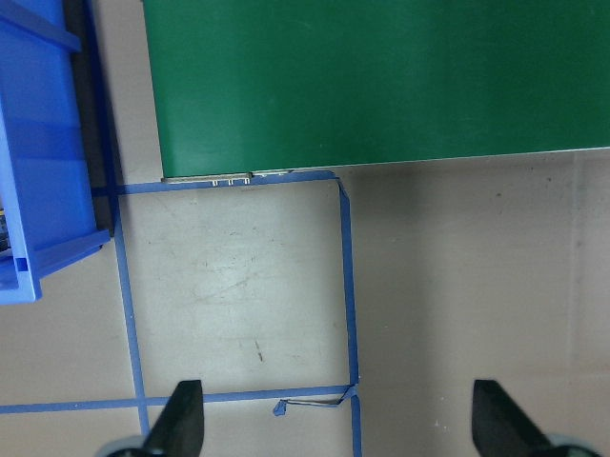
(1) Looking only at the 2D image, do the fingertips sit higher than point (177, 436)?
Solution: yes
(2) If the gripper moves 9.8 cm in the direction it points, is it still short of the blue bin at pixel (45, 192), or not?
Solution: yes
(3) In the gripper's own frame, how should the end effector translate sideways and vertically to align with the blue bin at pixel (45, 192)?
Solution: left: 234 mm; up: 65 mm
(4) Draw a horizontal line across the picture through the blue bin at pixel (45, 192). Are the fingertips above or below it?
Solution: below
